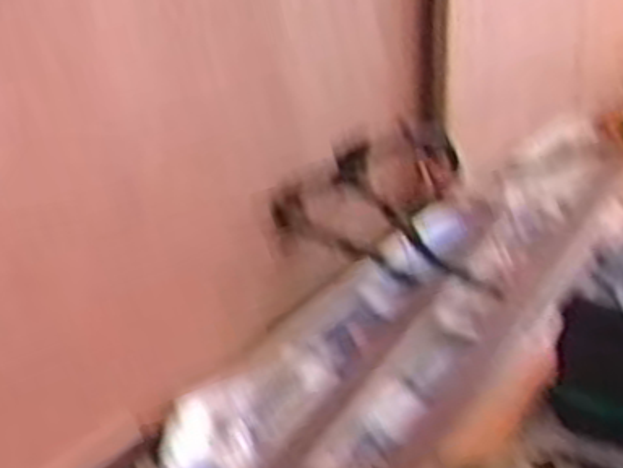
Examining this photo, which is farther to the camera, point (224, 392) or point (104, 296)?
point (224, 392)

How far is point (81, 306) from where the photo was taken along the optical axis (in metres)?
0.89

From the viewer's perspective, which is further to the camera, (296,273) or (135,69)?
(296,273)

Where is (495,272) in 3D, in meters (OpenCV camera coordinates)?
(0.191, 0.040, 1.197)

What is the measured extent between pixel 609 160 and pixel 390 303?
1.377 feet

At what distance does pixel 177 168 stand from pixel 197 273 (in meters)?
0.10

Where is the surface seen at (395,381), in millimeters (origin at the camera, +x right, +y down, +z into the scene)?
(75, 132, 1037)

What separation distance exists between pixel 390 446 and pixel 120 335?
25.2 centimetres

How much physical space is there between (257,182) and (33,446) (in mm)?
343

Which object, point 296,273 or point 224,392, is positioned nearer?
point 224,392

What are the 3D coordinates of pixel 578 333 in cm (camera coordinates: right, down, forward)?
(22.0, 8.2, 94.5)

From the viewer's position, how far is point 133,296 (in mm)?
951

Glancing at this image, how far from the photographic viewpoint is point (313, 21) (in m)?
1.11

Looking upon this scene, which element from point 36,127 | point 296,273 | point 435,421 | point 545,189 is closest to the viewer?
point 36,127

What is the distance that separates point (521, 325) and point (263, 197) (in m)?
0.29

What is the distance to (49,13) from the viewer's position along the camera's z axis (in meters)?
0.82

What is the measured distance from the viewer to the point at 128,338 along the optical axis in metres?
0.95

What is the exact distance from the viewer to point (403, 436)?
100.6cm

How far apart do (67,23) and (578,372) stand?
490 millimetres

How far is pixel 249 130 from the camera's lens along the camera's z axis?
1.05 m

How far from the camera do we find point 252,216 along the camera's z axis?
110.0cm

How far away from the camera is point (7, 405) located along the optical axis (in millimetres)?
830

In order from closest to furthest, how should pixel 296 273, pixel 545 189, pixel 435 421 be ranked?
pixel 435 421
pixel 296 273
pixel 545 189
